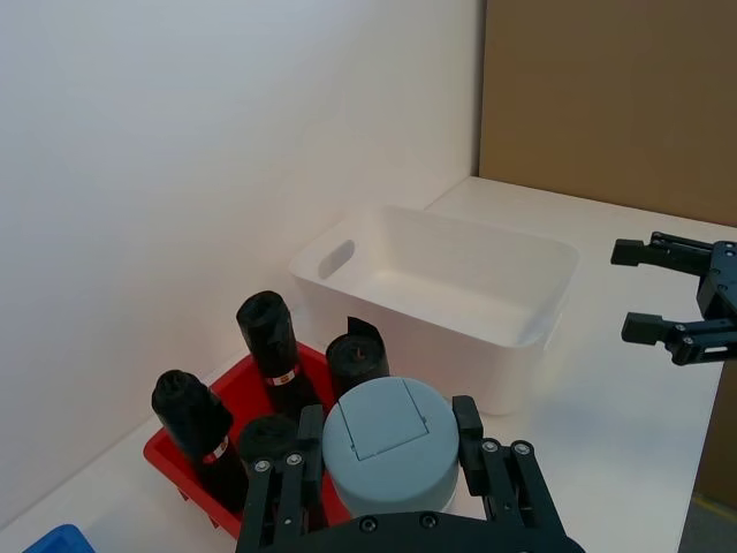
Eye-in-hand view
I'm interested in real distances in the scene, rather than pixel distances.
The vector from the spot at pixel [435, 442] to the spot at pixel [283, 423] has a length of 15.5 centimetres.
The picture puts the spot at pixel [409, 33] at a depth of 68.2 centimetres.
The spot at pixel [147, 322] lies at roughly 48.3 centimetres from the camera.
